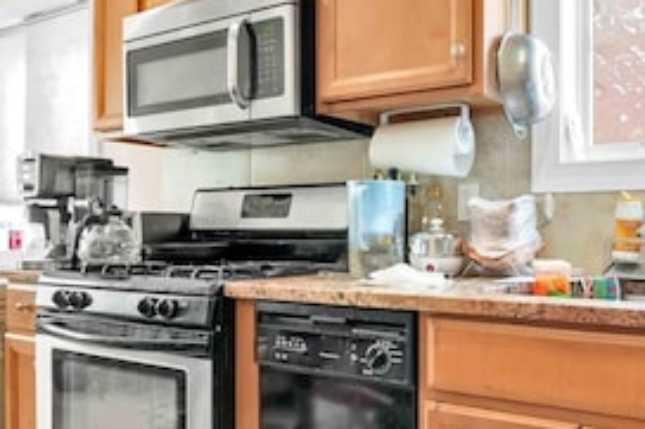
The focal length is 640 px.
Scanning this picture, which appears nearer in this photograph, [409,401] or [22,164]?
[409,401]

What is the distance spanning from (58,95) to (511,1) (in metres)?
2.52

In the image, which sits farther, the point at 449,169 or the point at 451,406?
the point at 449,169

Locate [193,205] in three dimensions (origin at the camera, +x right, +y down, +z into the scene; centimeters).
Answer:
(-48, -3, 264)

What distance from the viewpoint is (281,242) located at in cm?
229

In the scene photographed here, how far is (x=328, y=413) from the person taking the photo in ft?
4.93

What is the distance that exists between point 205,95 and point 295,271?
694 millimetres

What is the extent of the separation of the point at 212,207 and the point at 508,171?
3.72 feet

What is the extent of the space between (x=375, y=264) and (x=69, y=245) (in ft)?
4.03

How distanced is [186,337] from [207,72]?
0.96 m

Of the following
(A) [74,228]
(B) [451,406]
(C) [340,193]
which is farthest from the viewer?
(A) [74,228]

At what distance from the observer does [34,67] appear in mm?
3648

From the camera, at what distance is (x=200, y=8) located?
7.40 ft

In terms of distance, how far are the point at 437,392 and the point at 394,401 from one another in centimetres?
11

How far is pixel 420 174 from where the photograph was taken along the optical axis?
6.99 ft

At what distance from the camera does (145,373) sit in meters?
1.84

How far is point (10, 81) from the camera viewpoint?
378 cm

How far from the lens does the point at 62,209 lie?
9.16 feet

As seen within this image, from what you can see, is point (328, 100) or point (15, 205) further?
point (15, 205)

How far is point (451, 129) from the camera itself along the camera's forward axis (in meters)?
1.92

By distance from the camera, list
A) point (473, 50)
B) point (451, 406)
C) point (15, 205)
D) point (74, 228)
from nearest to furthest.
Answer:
1. point (451, 406)
2. point (473, 50)
3. point (74, 228)
4. point (15, 205)

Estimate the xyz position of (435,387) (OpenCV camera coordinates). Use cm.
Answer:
(25, 37, 133)

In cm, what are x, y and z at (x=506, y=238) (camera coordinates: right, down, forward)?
(54, 7, 178)
